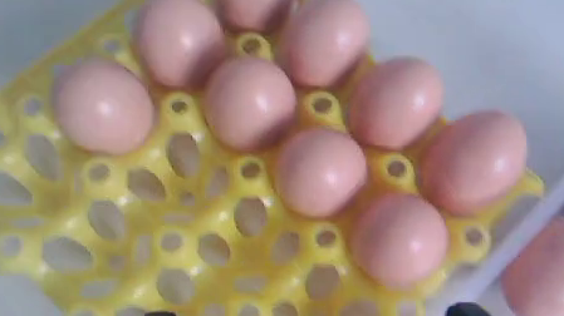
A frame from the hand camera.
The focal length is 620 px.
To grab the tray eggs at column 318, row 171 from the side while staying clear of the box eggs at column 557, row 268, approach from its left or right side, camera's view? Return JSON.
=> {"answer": "left"}
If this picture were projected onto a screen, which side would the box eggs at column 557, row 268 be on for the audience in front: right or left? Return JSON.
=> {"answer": "right"}
